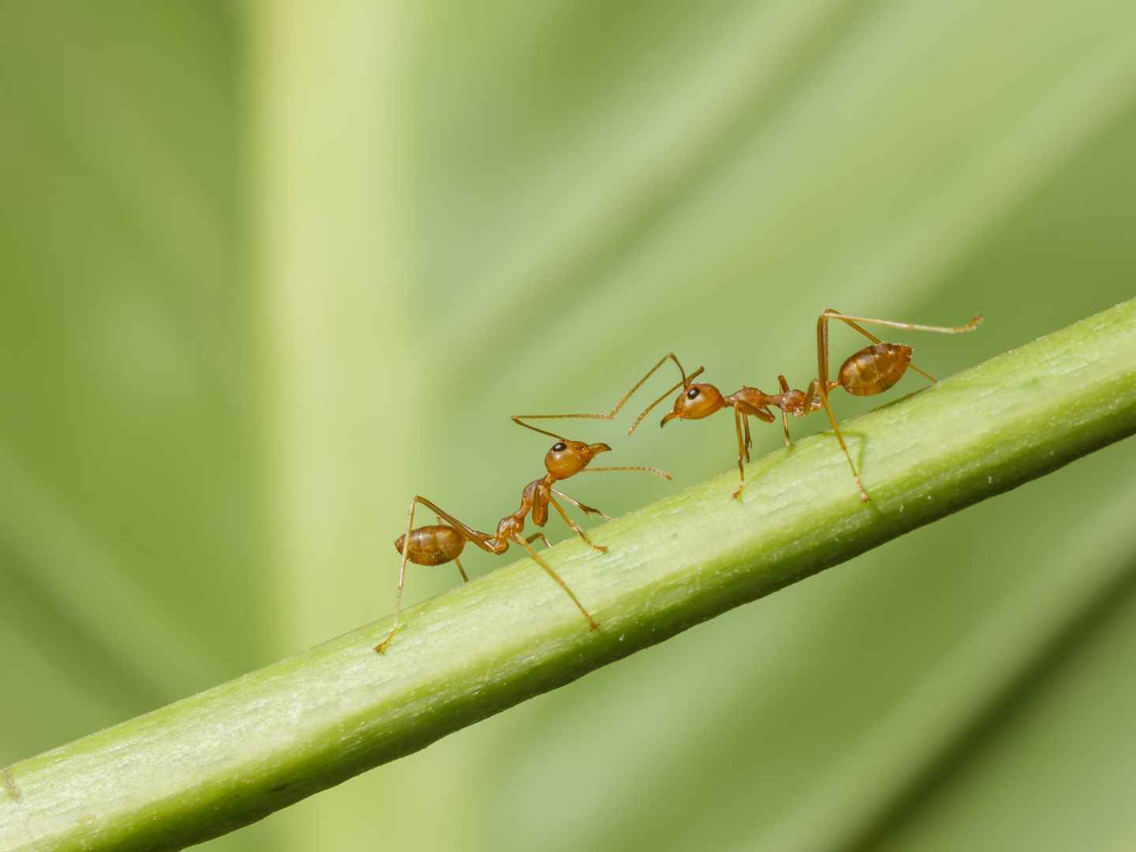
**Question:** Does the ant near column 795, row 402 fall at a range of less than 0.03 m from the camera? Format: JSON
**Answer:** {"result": false}

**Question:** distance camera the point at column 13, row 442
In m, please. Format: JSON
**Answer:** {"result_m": 0.053}

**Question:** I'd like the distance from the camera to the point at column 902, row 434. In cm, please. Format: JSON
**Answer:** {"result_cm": 3.2}

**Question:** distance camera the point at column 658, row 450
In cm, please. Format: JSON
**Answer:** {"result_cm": 5.5}

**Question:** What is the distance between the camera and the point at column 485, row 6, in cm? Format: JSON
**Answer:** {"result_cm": 5.4}

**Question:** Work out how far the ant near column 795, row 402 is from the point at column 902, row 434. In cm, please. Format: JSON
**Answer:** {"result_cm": 1.7}

